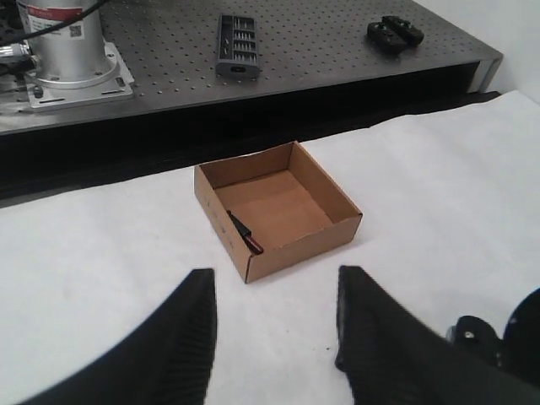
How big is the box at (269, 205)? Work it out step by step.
Physical size ≈ 15.5 cm
Edge pixels: (213, 228), (332, 180)
Size in the image = sqrt((332 - 213)^2 + (228 - 180)^2) = 128 px
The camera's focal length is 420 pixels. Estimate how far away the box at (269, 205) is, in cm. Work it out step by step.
Depth = focal length * physical size / size in the image = 420 * 15.5 / 128 = 50.9 cm
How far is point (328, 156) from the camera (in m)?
0.622
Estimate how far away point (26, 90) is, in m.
0.543
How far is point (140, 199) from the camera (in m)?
0.512
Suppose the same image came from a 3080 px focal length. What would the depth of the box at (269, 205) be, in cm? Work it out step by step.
Depth = focal length * physical size / size in the image = 3080 * 15.5 / 128 = 373.0 cm
